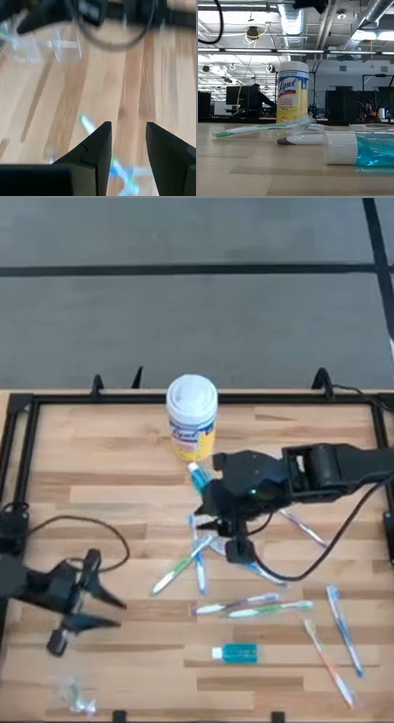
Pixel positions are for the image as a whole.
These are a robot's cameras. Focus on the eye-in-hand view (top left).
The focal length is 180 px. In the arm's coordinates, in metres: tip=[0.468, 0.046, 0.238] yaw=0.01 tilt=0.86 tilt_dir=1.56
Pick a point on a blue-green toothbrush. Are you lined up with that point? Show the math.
Blue-green toothbrush: at (84, 121)
Spot straight below the gripper: (113, 172)
Error right in the image ~ -0.060 m
Error up in the image ~ 0.098 m
Image right, in the arm's axes = (cos(yaw), sin(yaw)) = (cos(0.01), sin(0.01)) = (1.000, 0.010)
Image up, in the arm's axes = (-sin(yaw), cos(yaw)) = (-0.010, 1.000)
Move = error right * image right + error up * image up = -0.060 * (1.000, 0.010) + 0.098 * (-0.010, 1.000) = (-0.061, 0.097) m
Goal = tip + move = (0.468, 0.046) + (-0.061, 0.097) = (0.407, 0.143) m
Length of the move = sqrt((-0.061)**2 + 0.097**2) = 0.115 m
Lined up (within 0.02 m)? 0.115 >= 0.02, so no
